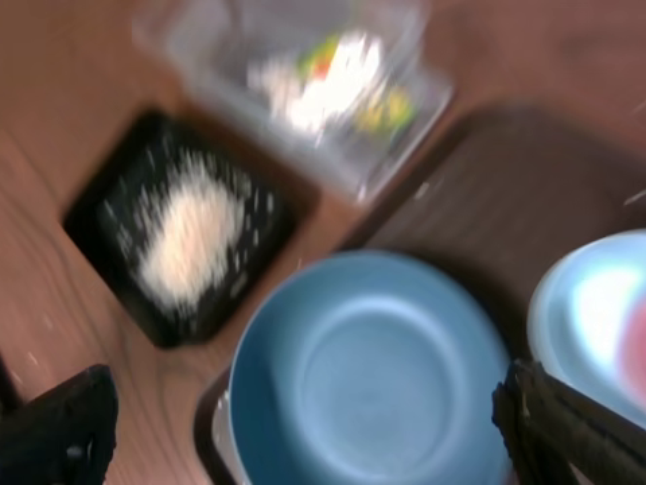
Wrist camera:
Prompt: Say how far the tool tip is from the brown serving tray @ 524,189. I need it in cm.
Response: 32.0 cm.

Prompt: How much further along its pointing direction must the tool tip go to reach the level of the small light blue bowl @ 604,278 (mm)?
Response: 184 mm.

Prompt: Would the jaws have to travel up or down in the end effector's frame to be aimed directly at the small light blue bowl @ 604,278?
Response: Down.

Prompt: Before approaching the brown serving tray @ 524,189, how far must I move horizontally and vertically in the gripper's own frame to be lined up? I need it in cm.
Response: Right: 17.8 cm, down: 3.6 cm.

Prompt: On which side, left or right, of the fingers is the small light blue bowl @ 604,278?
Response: Right.

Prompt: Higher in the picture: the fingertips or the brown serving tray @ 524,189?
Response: The brown serving tray @ 524,189.

